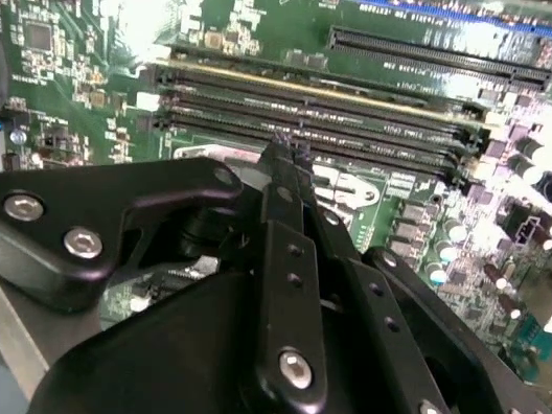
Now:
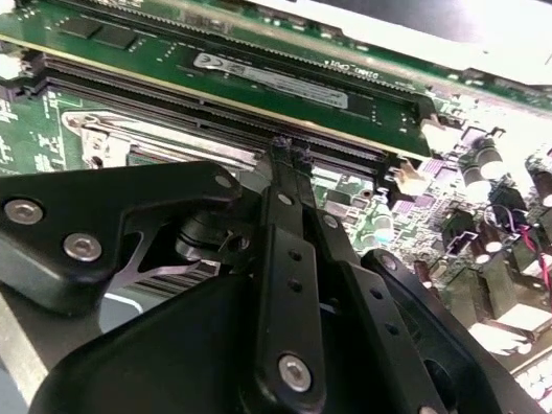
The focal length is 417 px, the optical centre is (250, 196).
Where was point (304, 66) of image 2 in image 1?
[383, 87]
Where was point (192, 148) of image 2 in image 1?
hidden
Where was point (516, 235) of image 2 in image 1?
out of view
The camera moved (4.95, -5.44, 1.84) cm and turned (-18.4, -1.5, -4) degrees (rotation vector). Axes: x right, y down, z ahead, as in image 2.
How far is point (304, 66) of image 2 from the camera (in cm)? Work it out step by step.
Match in image 1: (383, 87)
Lens distortion: small
With the camera's turn undone = (383, 87) rotated by (18.4, 1.5, 4) degrees = (430, -65)
Disparity in y = -65 - 66 = -131 px
Pixels from centre = -65 - 196 = -261 px
Depth = (focal length × move down - pixels from centre × move ahead) / disparity = (417 × (-5.44) - (-261) × 1.84) / (-131) = (-2268.48 - (-480.24)) / (-131) = -1788.24 / (-131) = 13.7 cm
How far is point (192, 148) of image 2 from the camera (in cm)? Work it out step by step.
Match in image 1: hidden, so can't triangulate
Depth by eye ≈ 17.0 cm
